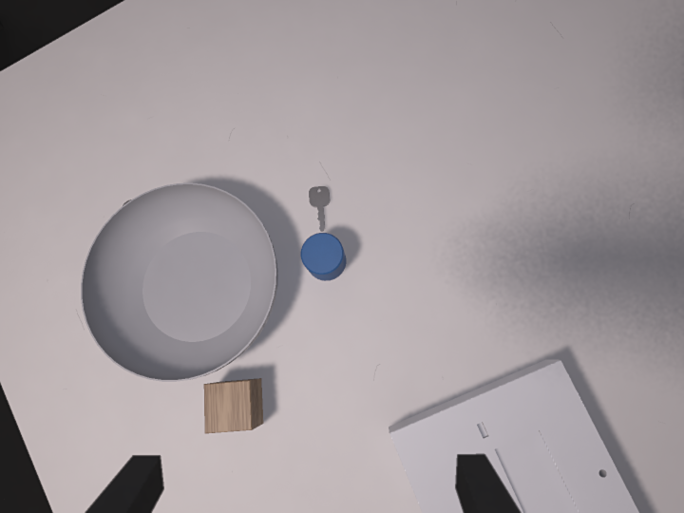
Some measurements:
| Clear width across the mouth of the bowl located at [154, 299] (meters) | 0.164 meters |
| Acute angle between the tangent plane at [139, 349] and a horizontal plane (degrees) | 44° |
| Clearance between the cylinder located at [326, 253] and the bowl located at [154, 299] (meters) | 0.020 meters |
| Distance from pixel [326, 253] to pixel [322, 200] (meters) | 0.066 meters |
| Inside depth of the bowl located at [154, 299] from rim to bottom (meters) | 0.042 meters |
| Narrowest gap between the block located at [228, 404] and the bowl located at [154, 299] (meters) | 0.006 meters |
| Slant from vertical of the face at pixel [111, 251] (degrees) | 31° |
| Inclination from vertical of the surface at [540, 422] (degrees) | 90° |
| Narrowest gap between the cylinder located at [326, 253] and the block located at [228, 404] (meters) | 0.099 meters |
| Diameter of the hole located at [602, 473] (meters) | 0.005 meters |
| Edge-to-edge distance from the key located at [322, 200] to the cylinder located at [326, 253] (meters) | 0.010 meters |
